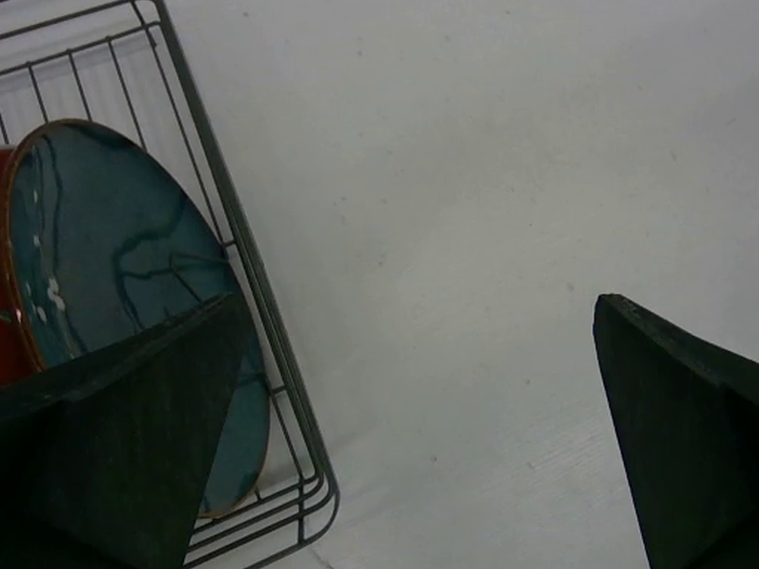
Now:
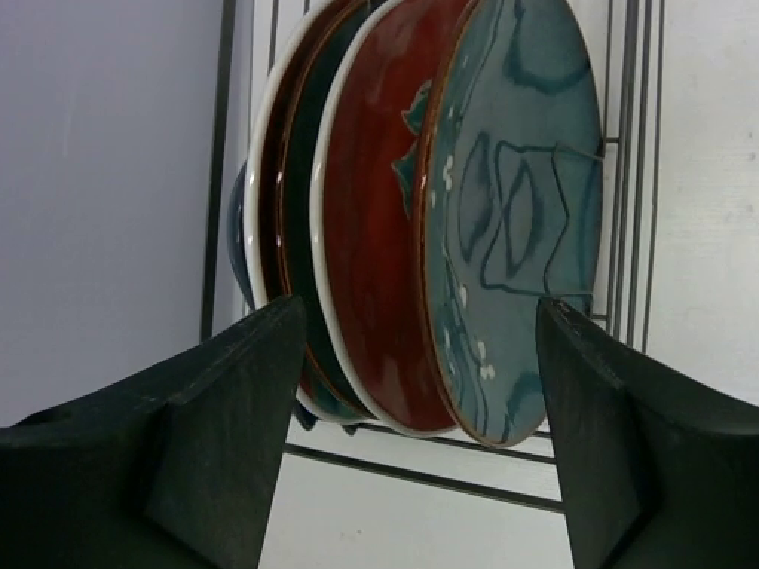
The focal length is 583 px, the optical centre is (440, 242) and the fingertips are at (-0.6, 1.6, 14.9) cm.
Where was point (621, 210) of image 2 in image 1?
[262, 300]
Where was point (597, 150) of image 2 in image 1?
[221, 254]
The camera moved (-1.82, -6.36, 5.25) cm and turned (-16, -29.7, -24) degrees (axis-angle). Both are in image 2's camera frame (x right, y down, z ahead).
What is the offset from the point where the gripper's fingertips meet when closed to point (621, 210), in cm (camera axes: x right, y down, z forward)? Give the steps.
Match in image 1: (262, 300)
Lens distortion: small
With the camera's turn undone = (262, 300) rotated by (16, 29.7, 24) degrees = (591, 124)
Shift in y = 124 − 210 = -86 px
Pixels from centre = 124 − 242 = -118 px
Depth = (focal length × move down − pixels from centre × move ahead) ÷ shift = (583 × (-6.36) − (-118) × 5.25) ÷ (-86) = (-3707.88 − (-619.5)) ÷ (-86) = -3088.38 ÷ (-86) = 35.9 cm
Right of the camera = (x − centre x) × depth ÷ focal length = (621 − 440) × 35.9 ÷ 583 = 11.1 cm
Down from the camera = (y − centre y) × depth ÷ focal length = (210 − 242) × 35.9 ÷ 583 = -2.0 cm
Offset = (right, down, depth) − fingertips = (11.1, -2.0, 35.9) − (-0.6, 1.6, 14.9) = (11.7, -3.6, 21.0) cm
Is that point where the fingertips would close? no
